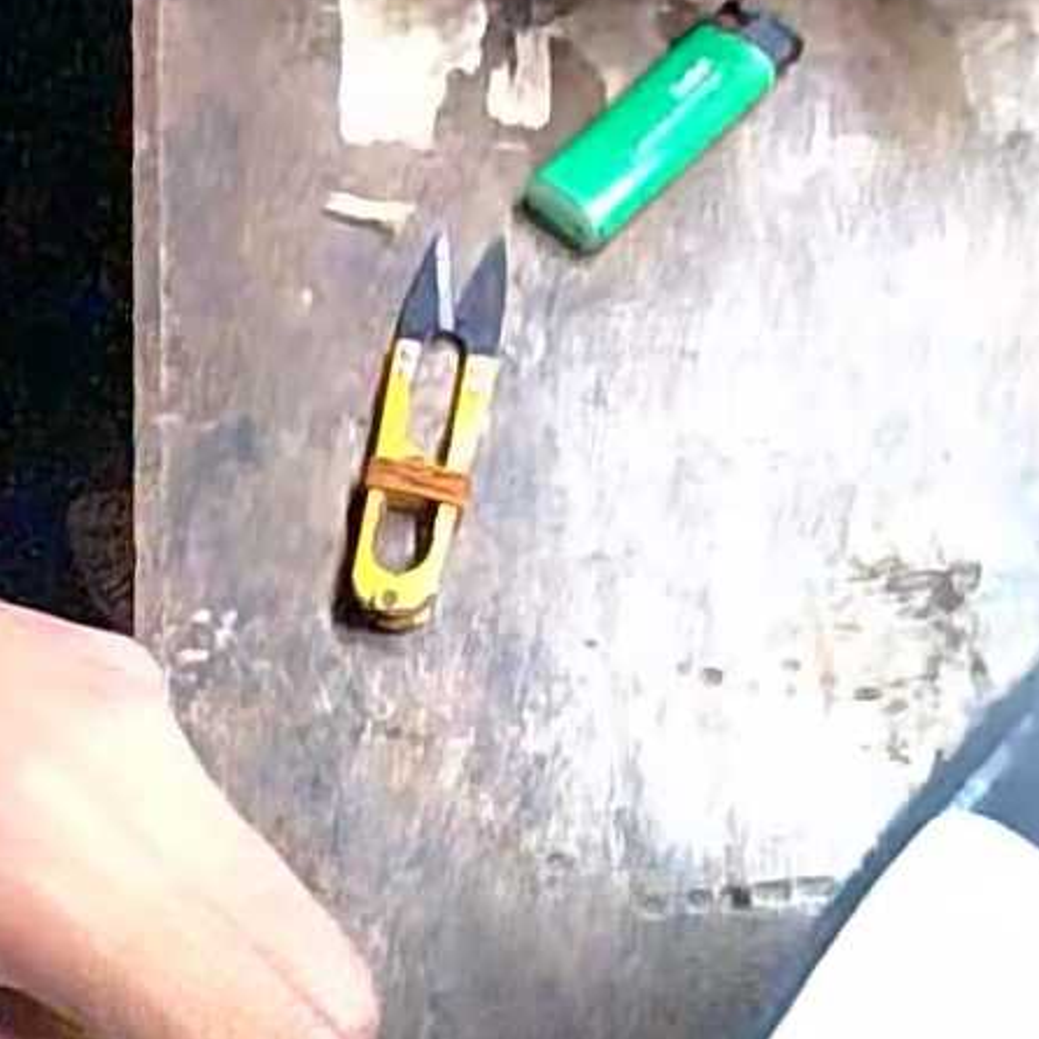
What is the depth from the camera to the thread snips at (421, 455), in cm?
32.2
